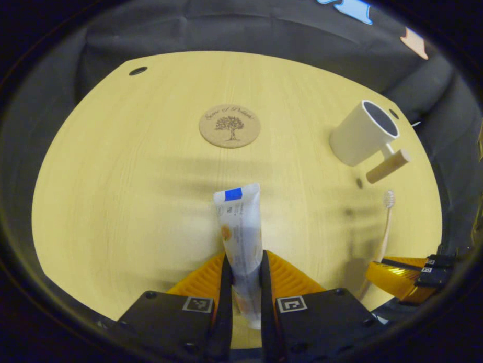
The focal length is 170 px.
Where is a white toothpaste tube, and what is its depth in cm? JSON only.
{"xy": [244, 233], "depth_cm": 10.8}
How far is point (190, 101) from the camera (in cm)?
26.9
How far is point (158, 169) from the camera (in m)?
0.207
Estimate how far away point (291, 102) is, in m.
0.308
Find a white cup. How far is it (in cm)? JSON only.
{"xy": [365, 133], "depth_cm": 19.1}
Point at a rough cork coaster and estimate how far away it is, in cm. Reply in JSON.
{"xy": [228, 123], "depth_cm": 25.2}
